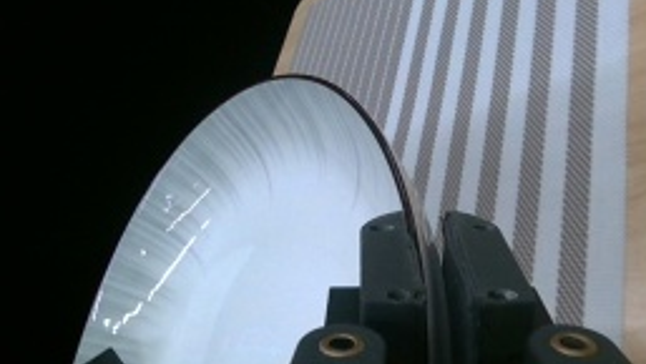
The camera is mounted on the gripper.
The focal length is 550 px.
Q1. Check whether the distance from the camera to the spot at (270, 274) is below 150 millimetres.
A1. No.

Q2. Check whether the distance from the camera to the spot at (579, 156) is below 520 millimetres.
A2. Yes.

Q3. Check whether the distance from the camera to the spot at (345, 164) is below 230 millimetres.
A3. Yes.

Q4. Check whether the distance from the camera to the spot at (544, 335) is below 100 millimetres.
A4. Yes.

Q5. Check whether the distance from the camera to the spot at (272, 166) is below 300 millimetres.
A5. Yes.

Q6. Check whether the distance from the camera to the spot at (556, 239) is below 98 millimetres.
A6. No.

